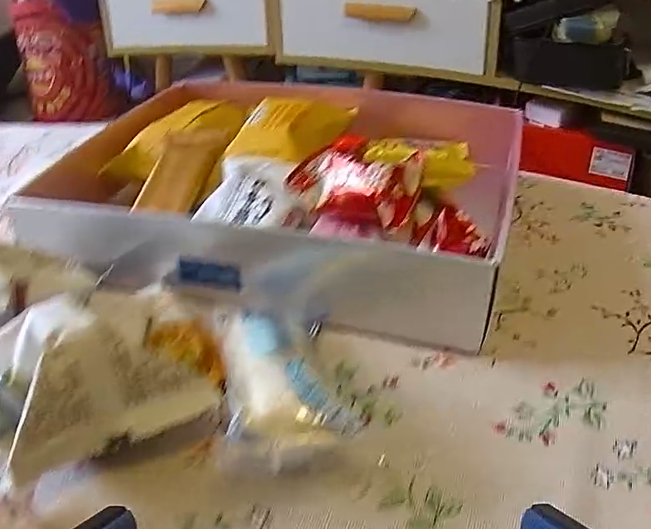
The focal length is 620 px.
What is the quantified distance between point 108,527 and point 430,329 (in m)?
0.179

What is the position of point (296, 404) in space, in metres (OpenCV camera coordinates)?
(-0.009, 0.044, 0.194)

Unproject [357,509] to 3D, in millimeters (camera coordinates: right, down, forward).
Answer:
(11, 82, 197)

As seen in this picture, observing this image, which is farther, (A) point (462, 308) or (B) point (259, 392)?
(A) point (462, 308)

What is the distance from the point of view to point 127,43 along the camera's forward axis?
3.912 feet

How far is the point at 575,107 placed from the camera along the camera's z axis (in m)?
0.989

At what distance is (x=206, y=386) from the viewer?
214 mm

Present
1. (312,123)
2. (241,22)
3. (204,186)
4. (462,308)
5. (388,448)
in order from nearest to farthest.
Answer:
(388,448) → (462,308) → (204,186) → (312,123) → (241,22)

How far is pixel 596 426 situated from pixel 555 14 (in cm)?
83.8

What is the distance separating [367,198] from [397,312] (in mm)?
52

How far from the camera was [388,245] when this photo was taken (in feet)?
0.797

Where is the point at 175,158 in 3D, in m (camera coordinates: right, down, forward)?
(-0.085, -0.062, 0.346)

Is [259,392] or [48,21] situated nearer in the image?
[259,392]

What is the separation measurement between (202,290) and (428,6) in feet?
2.754

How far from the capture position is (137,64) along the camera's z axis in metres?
1.292

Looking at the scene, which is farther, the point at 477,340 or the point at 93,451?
the point at 477,340

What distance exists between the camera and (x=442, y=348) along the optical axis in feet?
0.862

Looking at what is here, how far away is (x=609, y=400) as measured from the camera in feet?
0.772

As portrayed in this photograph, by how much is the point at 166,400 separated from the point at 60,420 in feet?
0.126

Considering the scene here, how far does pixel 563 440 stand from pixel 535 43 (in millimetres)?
853

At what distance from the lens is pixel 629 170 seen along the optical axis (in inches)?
38.51

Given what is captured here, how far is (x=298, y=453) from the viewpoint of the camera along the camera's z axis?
18.8cm

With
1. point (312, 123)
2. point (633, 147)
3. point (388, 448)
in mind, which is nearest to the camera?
point (388, 448)
